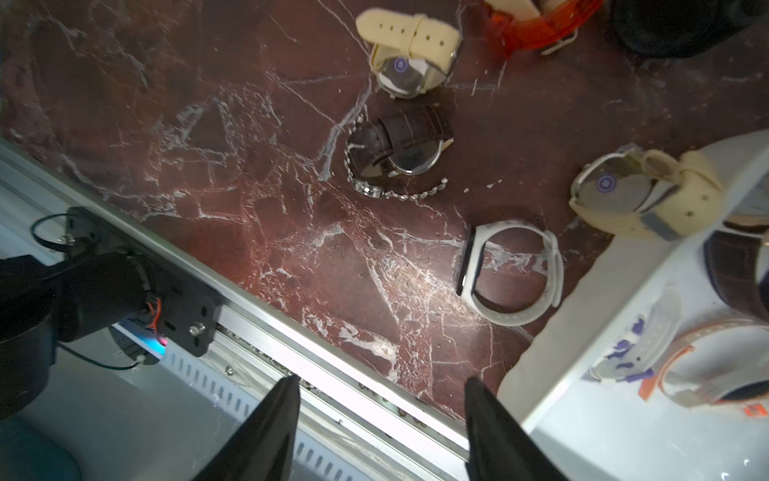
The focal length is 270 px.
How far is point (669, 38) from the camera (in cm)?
13.0
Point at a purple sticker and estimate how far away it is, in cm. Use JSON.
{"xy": [607, 182], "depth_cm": 15.8}
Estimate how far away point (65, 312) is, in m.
0.209
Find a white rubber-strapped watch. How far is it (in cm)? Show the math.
Position in the image: (482, 233)
Edge pixels: (462, 264), (563, 283)
Span in the image = √((563 - 462)² + (283 - 264)²) = 103 px
Actual span ≈ 6.3 cm
Distance = focal length × actual span / span in the image = 270 × 6.3 / 103 = 16.5 cm
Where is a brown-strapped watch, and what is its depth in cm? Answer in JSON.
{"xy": [396, 144], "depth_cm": 13.3}
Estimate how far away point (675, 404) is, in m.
0.174
